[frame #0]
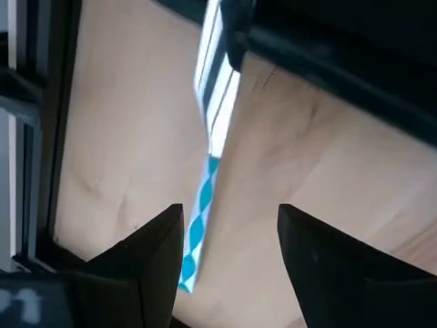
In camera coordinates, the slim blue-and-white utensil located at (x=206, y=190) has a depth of 0.17 meters.
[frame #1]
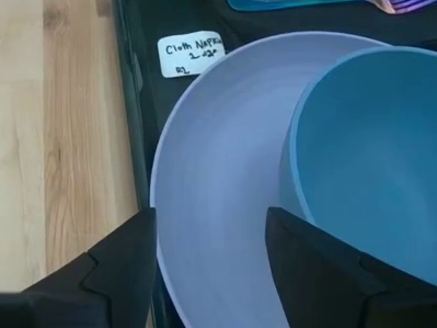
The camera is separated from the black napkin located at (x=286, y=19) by 0.30 meters.
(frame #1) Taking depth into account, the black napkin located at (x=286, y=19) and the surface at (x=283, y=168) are 0.18 meters apart.
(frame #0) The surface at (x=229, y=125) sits 0.15 meters from the camera.
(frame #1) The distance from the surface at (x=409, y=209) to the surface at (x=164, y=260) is 0.15 meters.
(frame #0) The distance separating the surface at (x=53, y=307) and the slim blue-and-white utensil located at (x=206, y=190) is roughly 0.13 meters.
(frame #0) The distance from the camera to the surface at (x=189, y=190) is 0.18 meters.
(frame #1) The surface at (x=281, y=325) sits 0.20 meters from the camera.
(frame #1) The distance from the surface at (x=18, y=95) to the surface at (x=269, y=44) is 0.18 meters.
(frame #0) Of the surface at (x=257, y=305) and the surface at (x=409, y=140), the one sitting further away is the surface at (x=257, y=305).
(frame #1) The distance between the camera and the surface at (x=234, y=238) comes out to 0.21 meters.
